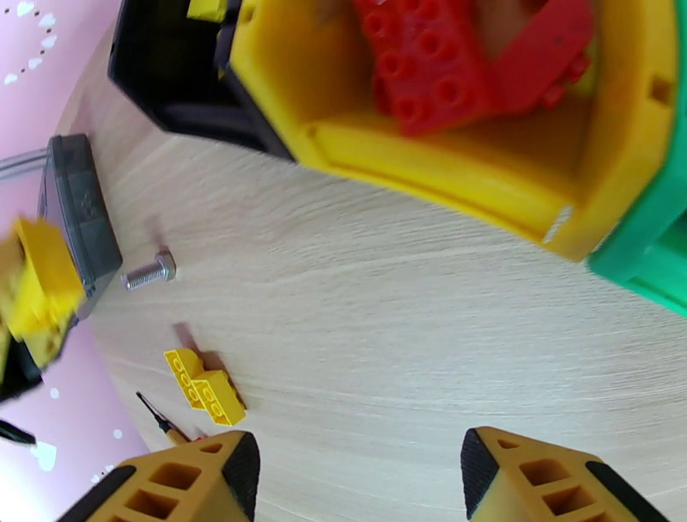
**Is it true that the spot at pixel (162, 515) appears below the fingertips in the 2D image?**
Yes.

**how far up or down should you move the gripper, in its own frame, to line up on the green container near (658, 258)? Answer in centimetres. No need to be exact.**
In the tool frame, the vertical correction needed to align with the green container near (658, 258) is 5 centimetres up.

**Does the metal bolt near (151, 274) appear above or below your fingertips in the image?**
In the image, the metal bolt near (151, 274) is above the fingertips.

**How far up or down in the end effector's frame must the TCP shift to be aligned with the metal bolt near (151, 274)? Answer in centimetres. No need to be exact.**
In the tool frame, the vertical correction needed to align with the metal bolt near (151, 274) is 4 centimetres down.

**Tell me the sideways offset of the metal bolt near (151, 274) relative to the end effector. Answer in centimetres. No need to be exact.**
For the metal bolt near (151, 274): 17 centimetres to the left.

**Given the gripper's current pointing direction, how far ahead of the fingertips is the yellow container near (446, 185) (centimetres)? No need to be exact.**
6 centimetres forward.

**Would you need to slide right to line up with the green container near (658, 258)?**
yes

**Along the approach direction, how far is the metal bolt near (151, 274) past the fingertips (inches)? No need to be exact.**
I'd say 7 inches.

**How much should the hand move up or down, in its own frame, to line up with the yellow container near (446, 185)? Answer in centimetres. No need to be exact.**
In gripper coordinates, the vertical correction needed to align with the yellow container near (446, 185) is 6 centimetres up.

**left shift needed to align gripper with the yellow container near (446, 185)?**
no

